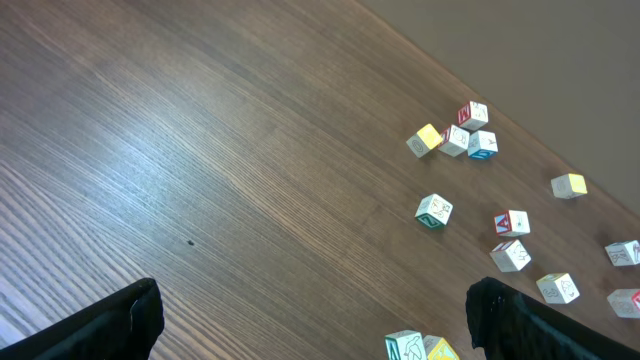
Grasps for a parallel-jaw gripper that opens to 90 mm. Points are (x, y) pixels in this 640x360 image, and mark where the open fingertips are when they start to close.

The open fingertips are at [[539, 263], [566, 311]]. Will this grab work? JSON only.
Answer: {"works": true}

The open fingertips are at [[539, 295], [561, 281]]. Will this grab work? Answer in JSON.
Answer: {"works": true}

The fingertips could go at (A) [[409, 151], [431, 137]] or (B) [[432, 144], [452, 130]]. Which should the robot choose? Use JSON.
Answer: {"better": "A", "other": "finger_hits_object"}

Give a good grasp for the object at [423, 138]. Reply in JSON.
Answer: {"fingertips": [[415, 126], [428, 161]]}

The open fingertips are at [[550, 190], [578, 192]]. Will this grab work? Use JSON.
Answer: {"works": true}

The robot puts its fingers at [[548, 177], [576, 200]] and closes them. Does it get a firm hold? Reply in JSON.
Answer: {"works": true}

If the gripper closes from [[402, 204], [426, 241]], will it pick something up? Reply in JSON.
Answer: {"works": false, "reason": "slips"}

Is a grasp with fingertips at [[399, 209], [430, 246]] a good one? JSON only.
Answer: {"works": false, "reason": "misses"}

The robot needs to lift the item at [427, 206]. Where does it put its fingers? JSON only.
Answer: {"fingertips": [[413, 196], [443, 232]]}

